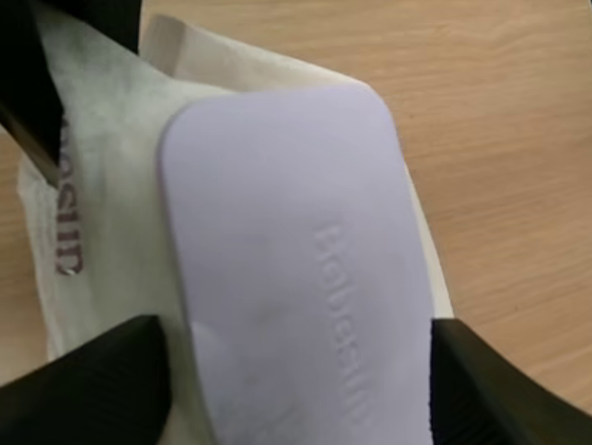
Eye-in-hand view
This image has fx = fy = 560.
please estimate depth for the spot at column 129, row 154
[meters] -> 0.116 m.
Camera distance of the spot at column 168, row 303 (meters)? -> Roughly 0.117 m.
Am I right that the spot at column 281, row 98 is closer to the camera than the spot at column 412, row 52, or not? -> yes
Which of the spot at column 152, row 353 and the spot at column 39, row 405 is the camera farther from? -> The spot at column 152, row 353 is the more distant one.
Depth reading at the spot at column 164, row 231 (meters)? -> That's 0.113 m.
